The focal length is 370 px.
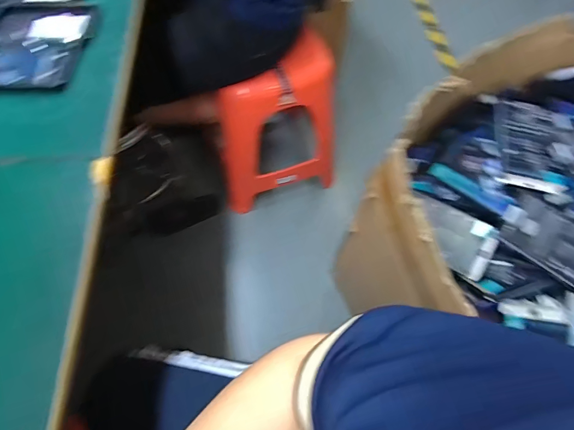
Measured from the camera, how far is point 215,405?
28.2cm

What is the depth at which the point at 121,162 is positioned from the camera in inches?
40.46

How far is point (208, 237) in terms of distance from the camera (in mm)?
1154

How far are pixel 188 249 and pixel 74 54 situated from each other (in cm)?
70.3

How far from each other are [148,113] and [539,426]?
35.17 inches

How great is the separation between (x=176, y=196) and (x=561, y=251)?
0.93 metres

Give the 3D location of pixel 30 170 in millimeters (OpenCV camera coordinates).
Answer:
(-449, -78, 614)

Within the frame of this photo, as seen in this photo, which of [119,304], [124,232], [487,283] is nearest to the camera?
[487,283]

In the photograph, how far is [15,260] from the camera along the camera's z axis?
0.57 meters

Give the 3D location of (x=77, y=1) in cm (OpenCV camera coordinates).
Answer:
(-33.0, -33.7, 55.0)

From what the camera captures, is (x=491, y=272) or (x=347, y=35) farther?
(x=347, y=35)

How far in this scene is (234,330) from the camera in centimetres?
105.2

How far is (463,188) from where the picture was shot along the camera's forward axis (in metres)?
0.66

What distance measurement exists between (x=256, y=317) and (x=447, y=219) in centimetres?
61.0

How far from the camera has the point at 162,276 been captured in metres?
1.03

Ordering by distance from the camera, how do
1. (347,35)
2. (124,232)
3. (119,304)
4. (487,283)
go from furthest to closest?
1. (347,35)
2. (124,232)
3. (119,304)
4. (487,283)

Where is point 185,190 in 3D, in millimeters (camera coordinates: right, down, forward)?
(-319, -75, 1144)

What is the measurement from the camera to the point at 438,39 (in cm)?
171.4

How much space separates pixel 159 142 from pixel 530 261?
38.67 inches

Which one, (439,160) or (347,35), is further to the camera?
(347,35)

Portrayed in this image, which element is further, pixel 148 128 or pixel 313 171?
pixel 313 171

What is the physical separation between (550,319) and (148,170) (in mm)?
989

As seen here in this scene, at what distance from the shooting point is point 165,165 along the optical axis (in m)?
1.12
